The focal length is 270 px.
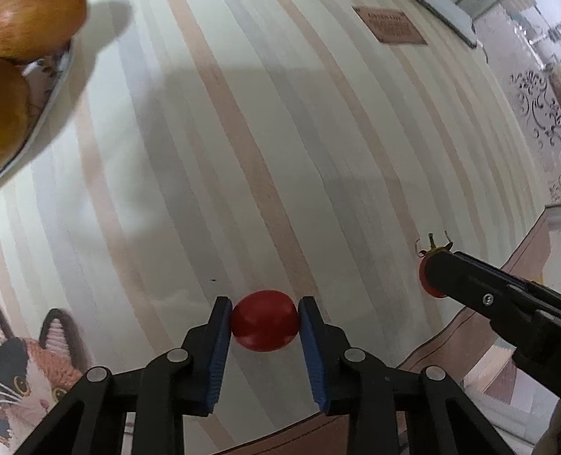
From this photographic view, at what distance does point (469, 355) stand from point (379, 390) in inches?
8.13

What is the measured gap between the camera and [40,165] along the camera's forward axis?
0.388ft

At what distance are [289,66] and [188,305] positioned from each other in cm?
16.4

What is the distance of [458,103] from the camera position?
20.6 centimetres

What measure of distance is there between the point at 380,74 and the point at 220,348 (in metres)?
0.215

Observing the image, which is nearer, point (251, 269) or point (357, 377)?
point (357, 377)

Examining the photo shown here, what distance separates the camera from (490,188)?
0.678 ft

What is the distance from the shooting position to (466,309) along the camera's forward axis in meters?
0.186

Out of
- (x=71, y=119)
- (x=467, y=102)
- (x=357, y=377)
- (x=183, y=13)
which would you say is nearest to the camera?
(x=357, y=377)

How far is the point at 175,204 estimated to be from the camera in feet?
0.456

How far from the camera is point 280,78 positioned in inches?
6.30

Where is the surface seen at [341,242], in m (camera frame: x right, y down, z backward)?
(0.037, 0.009, -0.160)

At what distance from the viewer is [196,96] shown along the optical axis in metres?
0.146

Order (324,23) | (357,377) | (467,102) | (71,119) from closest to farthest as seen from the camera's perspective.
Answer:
(357,377) → (71,119) → (324,23) → (467,102)

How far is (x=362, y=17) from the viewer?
187 millimetres

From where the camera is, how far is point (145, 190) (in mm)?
135

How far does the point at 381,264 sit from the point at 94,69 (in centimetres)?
23.5

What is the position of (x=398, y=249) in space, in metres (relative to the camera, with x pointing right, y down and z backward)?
(0.079, 0.014, -0.170)

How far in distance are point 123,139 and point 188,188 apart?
0.052 m

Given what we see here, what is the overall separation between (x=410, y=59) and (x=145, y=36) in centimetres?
22.2

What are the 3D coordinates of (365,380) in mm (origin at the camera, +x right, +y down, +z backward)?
(25, 44, -67)

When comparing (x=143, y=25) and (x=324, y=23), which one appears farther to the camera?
(x=324, y=23)

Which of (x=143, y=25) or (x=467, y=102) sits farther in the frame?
(x=467, y=102)
